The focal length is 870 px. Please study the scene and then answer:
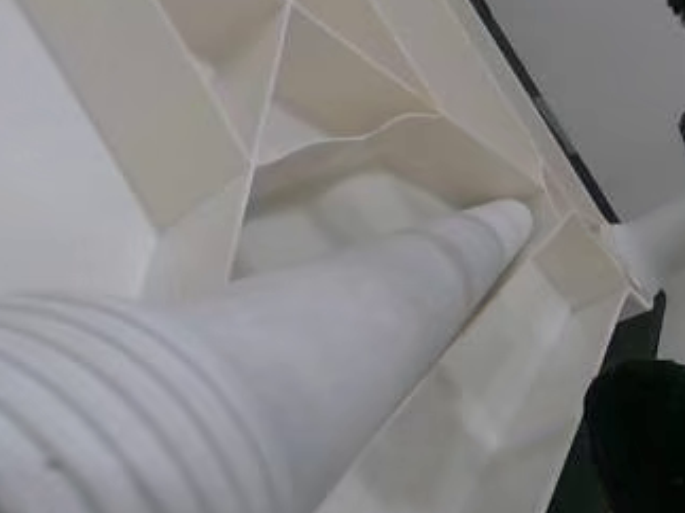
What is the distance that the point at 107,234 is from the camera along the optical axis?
200 millimetres

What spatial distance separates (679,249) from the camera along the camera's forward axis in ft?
1.538

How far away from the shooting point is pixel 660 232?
472 millimetres

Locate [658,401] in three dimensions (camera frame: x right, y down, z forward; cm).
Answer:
(3.1, 1.5, 8.8)

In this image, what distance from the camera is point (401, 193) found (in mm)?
347

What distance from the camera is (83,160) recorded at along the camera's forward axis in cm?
20.7

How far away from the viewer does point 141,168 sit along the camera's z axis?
0.711 feet

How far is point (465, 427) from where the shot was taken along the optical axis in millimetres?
300

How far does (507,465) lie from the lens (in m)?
0.288

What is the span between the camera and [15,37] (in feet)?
0.685

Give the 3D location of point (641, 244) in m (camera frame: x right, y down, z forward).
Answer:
(0.154, -0.005, 0.465)
